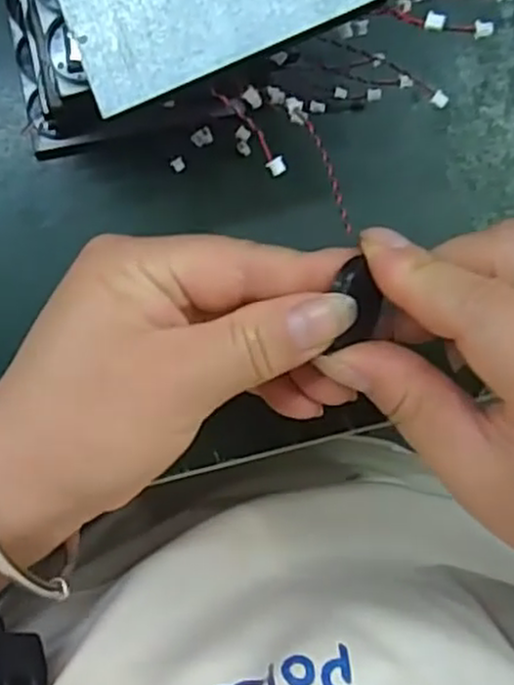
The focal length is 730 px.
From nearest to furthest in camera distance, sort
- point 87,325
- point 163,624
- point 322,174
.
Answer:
point 87,325, point 163,624, point 322,174

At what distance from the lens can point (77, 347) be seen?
19.2 cm

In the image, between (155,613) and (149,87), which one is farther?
(155,613)

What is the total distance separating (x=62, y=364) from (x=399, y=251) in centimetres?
9.6

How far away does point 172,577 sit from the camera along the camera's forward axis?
0.827ft

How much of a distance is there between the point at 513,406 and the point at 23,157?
0.619ft

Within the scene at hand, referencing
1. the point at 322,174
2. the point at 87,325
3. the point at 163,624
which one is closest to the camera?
the point at 87,325

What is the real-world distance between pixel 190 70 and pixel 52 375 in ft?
0.294

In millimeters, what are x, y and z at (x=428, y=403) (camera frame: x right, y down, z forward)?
(47, 17, 209)

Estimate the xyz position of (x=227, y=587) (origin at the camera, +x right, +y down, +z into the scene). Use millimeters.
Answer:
(-11, 86, 257)

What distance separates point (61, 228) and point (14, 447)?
103 mm

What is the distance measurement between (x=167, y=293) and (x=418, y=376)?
0.074m

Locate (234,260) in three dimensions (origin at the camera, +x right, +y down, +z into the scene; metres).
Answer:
(-0.007, -0.023, 0.203)

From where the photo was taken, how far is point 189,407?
0.646 ft

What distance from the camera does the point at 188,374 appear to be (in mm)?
195

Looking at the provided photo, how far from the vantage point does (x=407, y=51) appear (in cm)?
27.8

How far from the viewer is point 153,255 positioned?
20.1cm

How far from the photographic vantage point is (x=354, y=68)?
0.266m

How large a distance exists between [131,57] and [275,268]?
0.227 feet

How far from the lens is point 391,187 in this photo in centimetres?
29.1

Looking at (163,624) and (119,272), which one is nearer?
(119,272)

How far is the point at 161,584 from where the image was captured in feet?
0.816
